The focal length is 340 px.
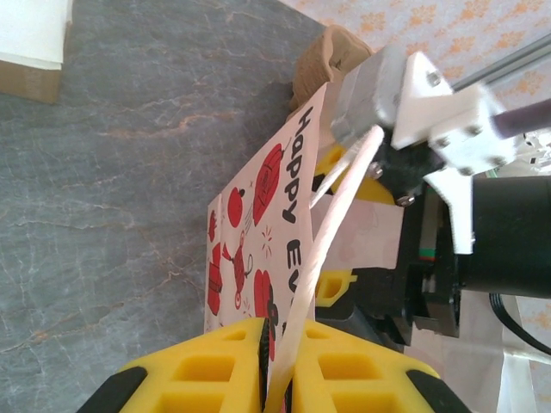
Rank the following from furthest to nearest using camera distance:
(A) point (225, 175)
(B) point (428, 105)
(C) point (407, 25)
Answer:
(C) point (407, 25), (A) point (225, 175), (B) point (428, 105)

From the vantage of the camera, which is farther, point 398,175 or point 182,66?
point 182,66

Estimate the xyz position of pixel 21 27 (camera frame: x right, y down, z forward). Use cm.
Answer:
(-21.1, -15.2, 28.4)

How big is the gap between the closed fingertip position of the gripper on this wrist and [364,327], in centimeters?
7.1

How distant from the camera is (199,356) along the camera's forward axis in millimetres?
70

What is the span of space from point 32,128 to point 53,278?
0.14 metres

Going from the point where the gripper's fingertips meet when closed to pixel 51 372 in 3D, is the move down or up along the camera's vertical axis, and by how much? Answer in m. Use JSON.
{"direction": "down", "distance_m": 0.108}

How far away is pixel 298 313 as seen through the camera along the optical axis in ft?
0.23

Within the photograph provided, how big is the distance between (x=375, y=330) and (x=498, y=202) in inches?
3.10

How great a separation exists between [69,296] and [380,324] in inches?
11.18

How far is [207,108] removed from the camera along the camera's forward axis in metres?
0.44

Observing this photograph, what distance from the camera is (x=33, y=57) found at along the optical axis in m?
0.28

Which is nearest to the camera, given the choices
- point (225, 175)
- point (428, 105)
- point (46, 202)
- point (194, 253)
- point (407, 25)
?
point (428, 105)

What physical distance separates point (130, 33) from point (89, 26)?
0.04 m

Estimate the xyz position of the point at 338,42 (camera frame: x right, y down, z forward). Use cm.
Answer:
(9.4, -23.0, 47.0)

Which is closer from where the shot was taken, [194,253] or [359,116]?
[359,116]

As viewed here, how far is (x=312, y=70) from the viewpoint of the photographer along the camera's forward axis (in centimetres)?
44.7

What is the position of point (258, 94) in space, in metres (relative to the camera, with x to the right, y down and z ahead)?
(-0.018, -0.166, 0.495)

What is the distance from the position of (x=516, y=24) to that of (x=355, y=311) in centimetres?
80.7

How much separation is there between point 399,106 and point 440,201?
58mm

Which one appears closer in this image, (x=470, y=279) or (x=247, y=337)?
(x=247, y=337)

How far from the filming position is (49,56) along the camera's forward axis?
290mm

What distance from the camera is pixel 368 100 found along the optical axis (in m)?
0.12

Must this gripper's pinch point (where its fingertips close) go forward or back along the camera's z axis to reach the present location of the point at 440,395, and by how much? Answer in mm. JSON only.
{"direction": "back", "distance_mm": 39}

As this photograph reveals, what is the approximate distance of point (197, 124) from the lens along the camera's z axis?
426 mm

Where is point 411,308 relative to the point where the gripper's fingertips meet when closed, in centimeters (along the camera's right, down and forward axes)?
(5.9, 0.9, 5.2)

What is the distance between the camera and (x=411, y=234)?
14.9 centimetres
